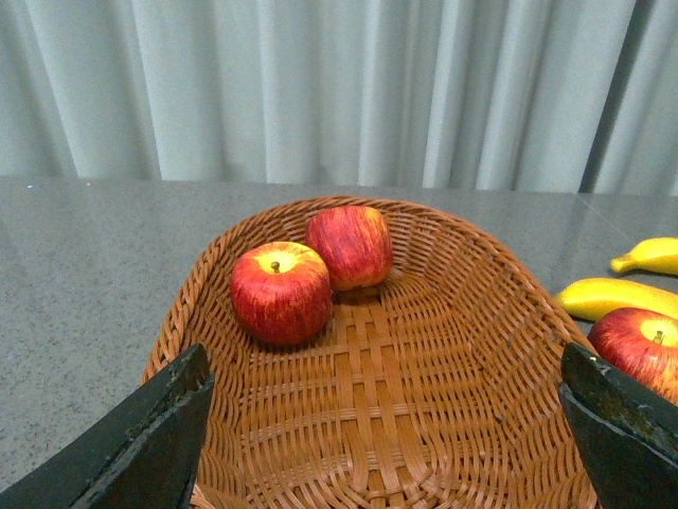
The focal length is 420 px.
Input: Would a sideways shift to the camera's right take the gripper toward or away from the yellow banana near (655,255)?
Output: toward
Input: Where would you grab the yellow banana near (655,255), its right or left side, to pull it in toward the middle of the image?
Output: left
